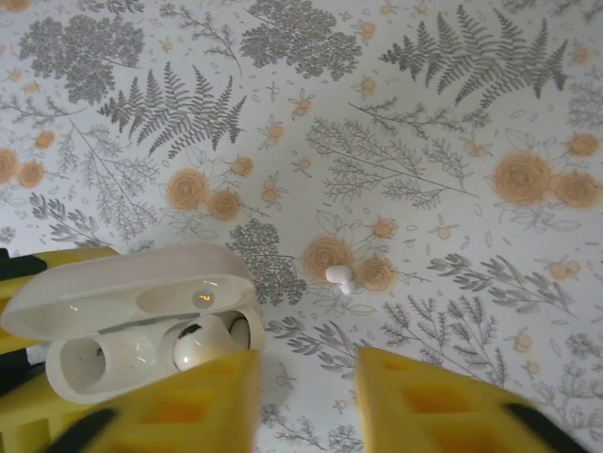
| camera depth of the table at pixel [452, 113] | 12.6 inches |
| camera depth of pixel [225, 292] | 3.8 inches |
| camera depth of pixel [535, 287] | 11.1 inches |
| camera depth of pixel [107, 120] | 14.8 inches |
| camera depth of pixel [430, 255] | 11.8 inches |
